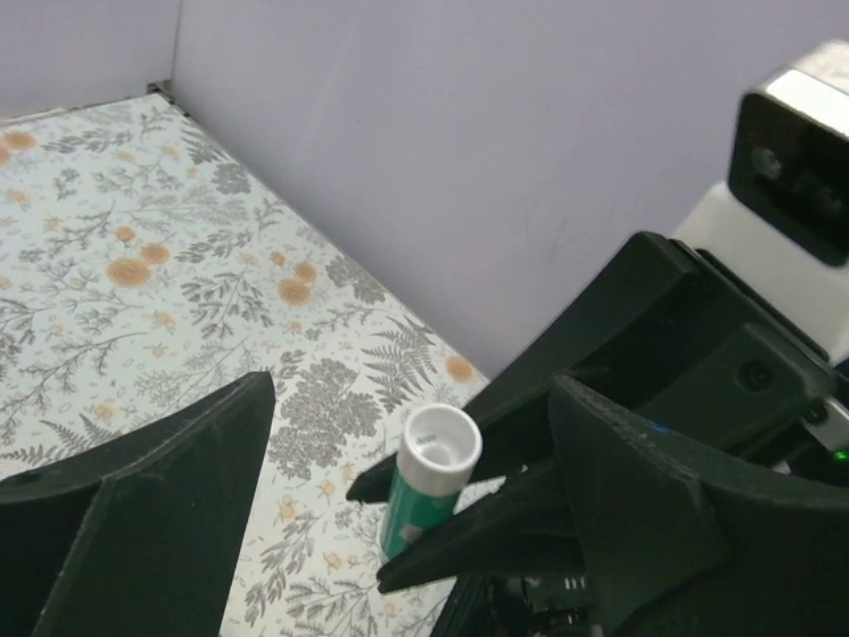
| distance, fingertips to the glue stick at column 441, row 447 | 1.0 in |
